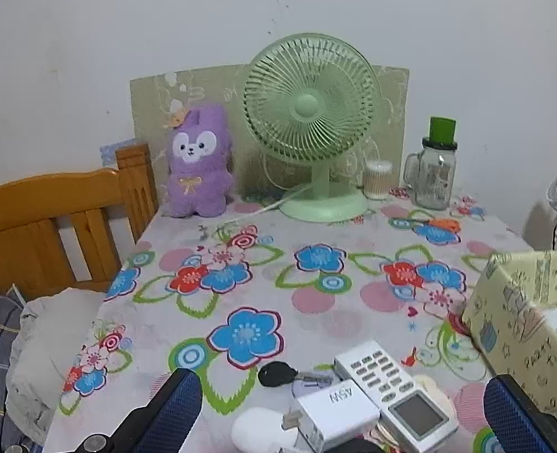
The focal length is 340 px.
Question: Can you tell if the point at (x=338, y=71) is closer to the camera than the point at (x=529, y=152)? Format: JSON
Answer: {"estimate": true}

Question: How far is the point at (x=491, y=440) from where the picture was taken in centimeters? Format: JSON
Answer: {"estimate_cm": 20.3}

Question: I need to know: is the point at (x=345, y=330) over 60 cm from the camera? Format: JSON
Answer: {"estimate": false}

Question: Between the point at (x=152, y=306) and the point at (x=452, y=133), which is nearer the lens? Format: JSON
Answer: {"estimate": "point at (x=152, y=306)"}

